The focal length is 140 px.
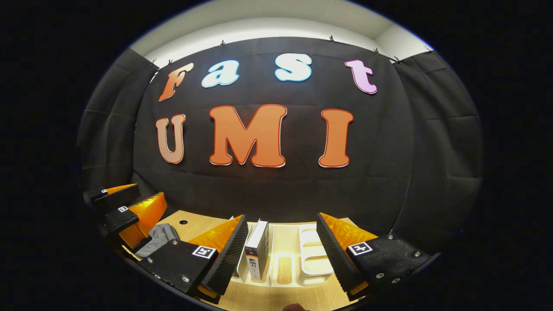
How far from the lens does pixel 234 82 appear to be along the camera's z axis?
60.2 centimetres

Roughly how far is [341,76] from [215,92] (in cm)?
68.9

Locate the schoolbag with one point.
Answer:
(159, 237)

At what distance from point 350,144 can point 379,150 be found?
0.694 feet

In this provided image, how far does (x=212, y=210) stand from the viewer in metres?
0.724

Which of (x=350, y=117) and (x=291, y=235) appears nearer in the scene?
(x=291, y=235)

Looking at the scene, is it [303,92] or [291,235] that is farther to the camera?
[303,92]

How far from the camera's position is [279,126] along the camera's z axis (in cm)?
61.5

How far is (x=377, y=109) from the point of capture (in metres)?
0.596

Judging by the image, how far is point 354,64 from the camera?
0.551 meters

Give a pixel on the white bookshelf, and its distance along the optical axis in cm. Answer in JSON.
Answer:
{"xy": [302, 255], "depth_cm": 30.1}

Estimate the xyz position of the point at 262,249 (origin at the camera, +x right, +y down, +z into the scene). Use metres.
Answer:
(-0.041, 0.290, 0.311)

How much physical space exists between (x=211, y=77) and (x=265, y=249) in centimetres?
96.1

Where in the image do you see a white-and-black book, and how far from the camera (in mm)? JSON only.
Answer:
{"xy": [257, 250], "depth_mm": 248}

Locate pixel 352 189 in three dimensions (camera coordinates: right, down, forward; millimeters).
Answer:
(418, 195, 678)

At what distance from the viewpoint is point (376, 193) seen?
67.9cm

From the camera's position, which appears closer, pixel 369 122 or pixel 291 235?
pixel 291 235

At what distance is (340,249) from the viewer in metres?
0.069

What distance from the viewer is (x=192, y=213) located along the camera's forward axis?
0.747 meters

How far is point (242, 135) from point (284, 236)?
0.526 meters
